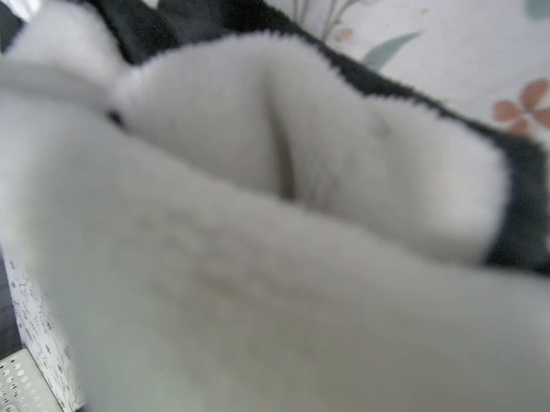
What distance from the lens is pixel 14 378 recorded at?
452mm

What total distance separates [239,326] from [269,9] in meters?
0.101

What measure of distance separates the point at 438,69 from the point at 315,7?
0.048 meters

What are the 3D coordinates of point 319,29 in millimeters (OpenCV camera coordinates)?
(16, -61, 90)

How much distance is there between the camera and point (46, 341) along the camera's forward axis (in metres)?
0.418

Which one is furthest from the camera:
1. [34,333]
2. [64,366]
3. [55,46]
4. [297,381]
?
[34,333]

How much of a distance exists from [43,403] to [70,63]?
65.3 cm

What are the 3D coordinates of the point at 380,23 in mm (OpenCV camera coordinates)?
(35, -57, 81)

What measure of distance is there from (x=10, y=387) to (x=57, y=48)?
664mm

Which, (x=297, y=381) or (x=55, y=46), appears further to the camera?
(x=55, y=46)

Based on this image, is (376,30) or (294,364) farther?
(376,30)

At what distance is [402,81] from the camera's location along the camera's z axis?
8.2 cm

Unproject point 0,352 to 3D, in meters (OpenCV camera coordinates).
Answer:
(-0.590, 0.294, 0.521)

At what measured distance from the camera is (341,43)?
88mm

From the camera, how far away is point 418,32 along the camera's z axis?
7.7 centimetres

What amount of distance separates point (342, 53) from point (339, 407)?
96 millimetres

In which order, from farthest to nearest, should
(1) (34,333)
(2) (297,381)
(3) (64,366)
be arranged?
(1) (34,333) > (3) (64,366) > (2) (297,381)

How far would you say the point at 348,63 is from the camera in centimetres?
8.5

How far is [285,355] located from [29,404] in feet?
2.200

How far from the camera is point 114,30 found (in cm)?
7.0

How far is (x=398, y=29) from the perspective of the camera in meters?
0.079

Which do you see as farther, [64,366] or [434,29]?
[64,366]

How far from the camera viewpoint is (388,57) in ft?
0.270
